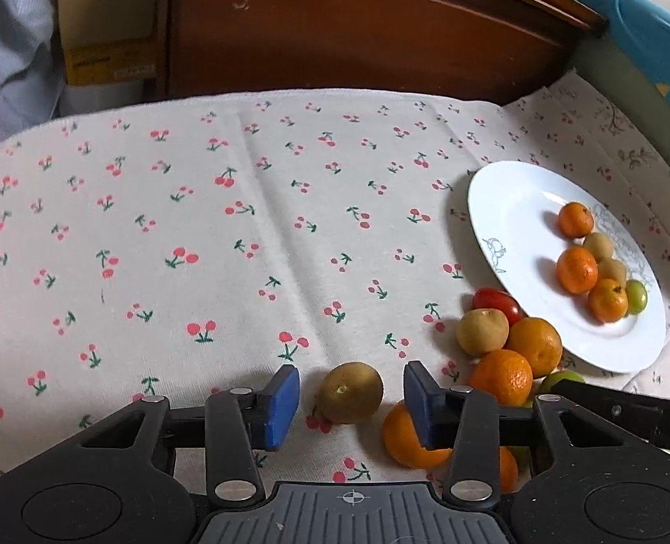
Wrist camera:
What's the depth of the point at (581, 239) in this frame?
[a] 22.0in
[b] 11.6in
b

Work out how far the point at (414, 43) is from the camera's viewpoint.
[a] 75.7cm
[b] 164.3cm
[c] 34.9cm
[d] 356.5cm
c

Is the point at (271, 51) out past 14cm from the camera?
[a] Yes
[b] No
a

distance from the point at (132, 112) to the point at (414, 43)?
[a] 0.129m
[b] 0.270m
b

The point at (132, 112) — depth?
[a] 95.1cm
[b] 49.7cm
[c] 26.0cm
c

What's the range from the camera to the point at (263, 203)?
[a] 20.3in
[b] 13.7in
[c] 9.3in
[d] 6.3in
c

